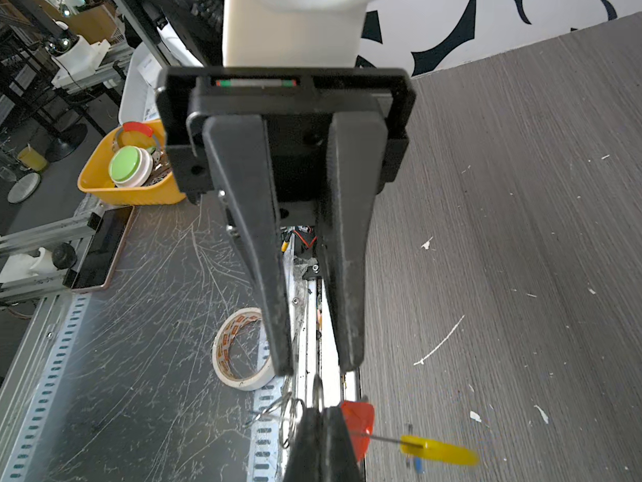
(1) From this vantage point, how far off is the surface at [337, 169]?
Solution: The surface at [337, 169] sits about 4.7 inches away.
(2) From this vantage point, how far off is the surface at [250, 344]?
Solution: The surface at [250, 344] sits about 18.3 inches away.
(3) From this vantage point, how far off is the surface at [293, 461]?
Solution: The surface at [293, 461] sits about 2.9 inches away.
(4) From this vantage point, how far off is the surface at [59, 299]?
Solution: The surface at [59, 299] sits about 24.5 inches away.
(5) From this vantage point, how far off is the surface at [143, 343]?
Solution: The surface at [143, 343] sits about 20.5 inches away.
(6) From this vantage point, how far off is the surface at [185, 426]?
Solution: The surface at [185, 426] sits about 17.4 inches away.
